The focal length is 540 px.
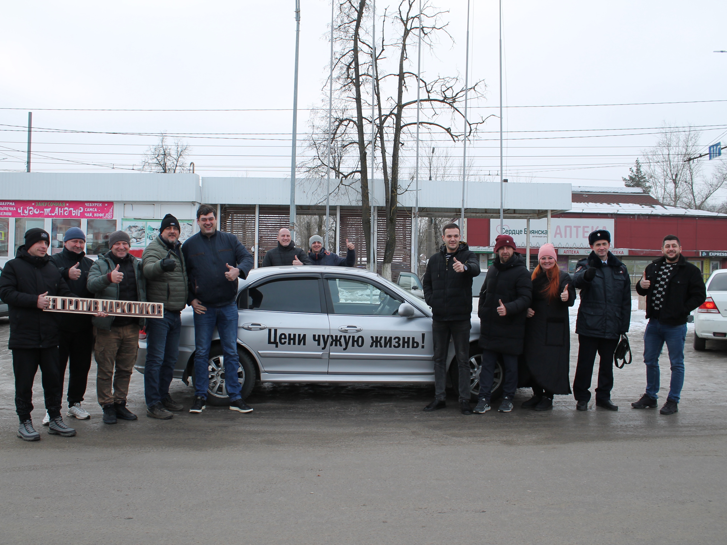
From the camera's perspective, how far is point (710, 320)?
32.0 ft

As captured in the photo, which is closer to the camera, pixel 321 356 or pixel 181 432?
pixel 181 432

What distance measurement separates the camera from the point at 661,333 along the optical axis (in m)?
6.01

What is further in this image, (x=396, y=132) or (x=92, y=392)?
(x=396, y=132)

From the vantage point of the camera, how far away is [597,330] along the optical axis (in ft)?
19.4

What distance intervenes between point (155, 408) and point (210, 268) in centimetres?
154

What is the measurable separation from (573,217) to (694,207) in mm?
17396

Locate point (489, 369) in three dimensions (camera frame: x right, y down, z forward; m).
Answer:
(1.37, 1.07, 5.88)

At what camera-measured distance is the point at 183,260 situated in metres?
5.66

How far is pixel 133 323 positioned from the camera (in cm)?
524

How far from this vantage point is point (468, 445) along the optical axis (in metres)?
4.78

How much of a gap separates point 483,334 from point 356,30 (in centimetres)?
1640

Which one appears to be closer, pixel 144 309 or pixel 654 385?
pixel 144 309

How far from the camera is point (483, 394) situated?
5851 millimetres

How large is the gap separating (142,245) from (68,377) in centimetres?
1243

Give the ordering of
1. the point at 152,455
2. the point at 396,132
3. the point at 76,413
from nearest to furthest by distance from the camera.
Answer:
the point at 152,455, the point at 76,413, the point at 396,132

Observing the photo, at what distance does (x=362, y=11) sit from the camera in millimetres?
19144

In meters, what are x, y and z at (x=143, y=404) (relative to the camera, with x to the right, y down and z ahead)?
(-2.53, 1.52, 6.12)

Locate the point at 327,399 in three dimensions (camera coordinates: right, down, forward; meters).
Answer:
(-0.43, 1.53, 6.42)

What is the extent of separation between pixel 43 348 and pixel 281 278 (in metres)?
2.51

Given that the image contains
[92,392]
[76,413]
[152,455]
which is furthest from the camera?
[92,392]

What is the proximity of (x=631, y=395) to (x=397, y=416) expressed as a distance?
3.22 m

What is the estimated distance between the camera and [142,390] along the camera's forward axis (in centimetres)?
680
